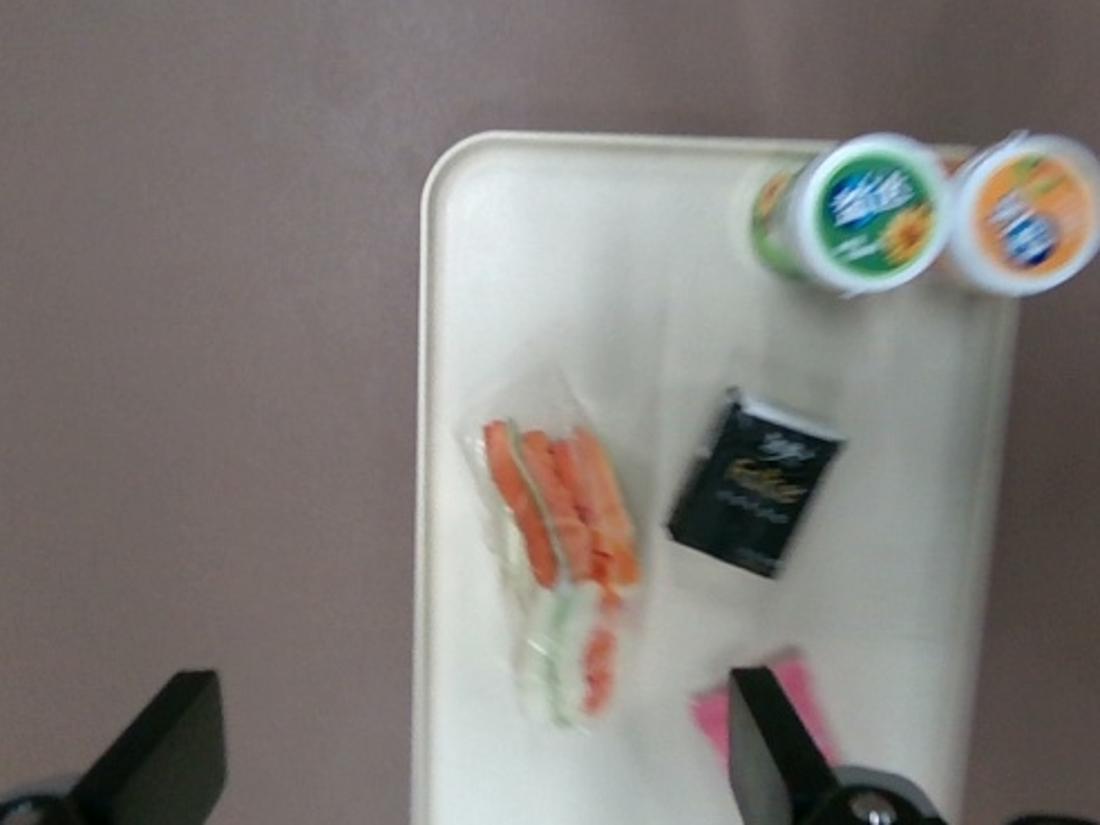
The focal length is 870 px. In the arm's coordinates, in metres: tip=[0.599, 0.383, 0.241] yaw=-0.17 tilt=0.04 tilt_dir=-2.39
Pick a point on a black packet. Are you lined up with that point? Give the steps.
Black packet: at (763, 457)
Spot straight below the gripper: (531, 412)
Error right in the image: about 0.100 m
Error up in the image: about -0.015 m
Image right, in the arm's axes = (cos(yaw), sin(yaw)) = (cos(-0.17), sin(-0.17)) = (0.986, -0.169)
Image up, in the arm's axes = (-sin(yaw), cos(yaw)) = (0.169, 0.986)
Move = error right * image right + error up * image up = 0.100 * (0.986, -0.169) + (-0.015) * (0.169, 0.986) = (0.096, -0.032) m
Goal = tip + move = (0.599, 0.383) + (0.096, -0.032) = (0.695, 0.351) m
Distance to move = sqrt(0.096^2 + (-0.032)^2) = 0.101 m
Lined up (within 0.02 m)? 0.101 >= 0.02, so no
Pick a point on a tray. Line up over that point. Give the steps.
Tray: at (584, 255)
Spot straight below the gripper: (531, 412)
Error right in the image: about 0.024 m
Error up in the image: about 0.071 m
Image right, in the arm's axes = (cos(yaw), sin(yaw)) = (cos(-0.17), sin(-0.17)) = (0.986, -0.169)
Image up, in the arm's axes = (-sin(yaw), cos(yaw)) = (0.169, 0.986)
Move = error right * image right + error up * image up = 0.024 * (0.986, -0.169) + 0.071 * (0.169, 0.986) = (0.036, 0.066) m
Goal = tip + move = (0.599, 0.383) + (0.036, 0.066) = (0.635, 0.449) m
Distance to move = sqrt(0.036^2 + 0.066^2) = 0.075 m
Lined up to begin with (within 0.02 m)? 0.075 >= 0.02, so no
